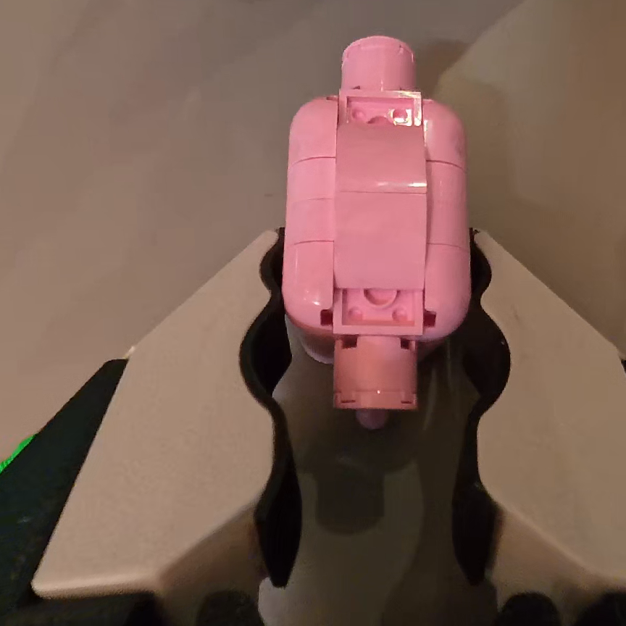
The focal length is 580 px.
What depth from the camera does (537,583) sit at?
66 millimetres

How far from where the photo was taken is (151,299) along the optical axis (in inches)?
6.11

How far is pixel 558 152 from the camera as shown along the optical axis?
15.6 cm

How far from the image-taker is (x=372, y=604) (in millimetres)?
137

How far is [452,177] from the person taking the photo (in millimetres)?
104

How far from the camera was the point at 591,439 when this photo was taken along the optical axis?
76 mm

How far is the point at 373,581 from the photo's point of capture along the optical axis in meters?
0.138

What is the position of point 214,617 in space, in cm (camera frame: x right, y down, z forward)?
(-0.9, 3.0, 6.1)

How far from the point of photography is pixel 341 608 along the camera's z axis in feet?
0.451

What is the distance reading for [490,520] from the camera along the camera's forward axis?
7.0 centimetres
